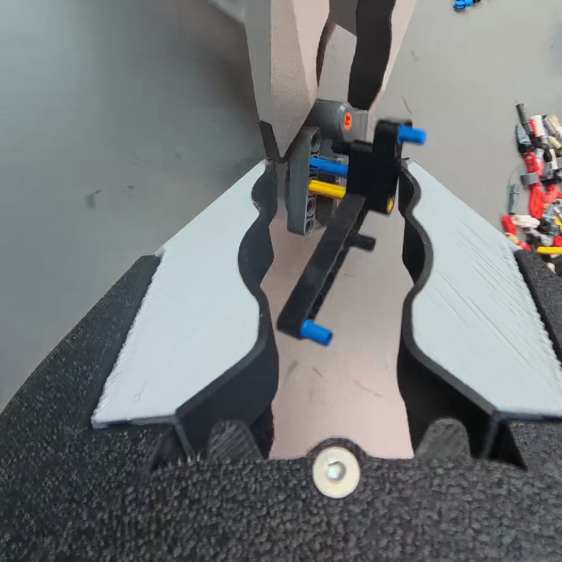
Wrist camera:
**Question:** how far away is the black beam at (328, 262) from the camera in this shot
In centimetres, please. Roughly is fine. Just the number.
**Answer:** 13

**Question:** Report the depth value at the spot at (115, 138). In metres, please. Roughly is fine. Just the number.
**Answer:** 0.15

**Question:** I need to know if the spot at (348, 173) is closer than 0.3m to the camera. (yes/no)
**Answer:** Yes.

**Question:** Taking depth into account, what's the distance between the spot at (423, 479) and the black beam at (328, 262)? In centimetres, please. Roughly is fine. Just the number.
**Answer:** 8

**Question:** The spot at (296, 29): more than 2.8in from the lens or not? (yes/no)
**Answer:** Yes.

